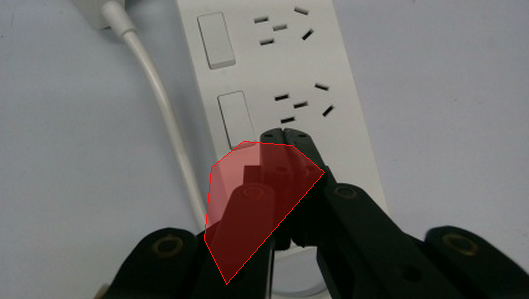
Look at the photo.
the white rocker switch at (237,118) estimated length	1.1 inches
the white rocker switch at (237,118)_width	0.5 inches
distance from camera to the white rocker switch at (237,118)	5.5 inches
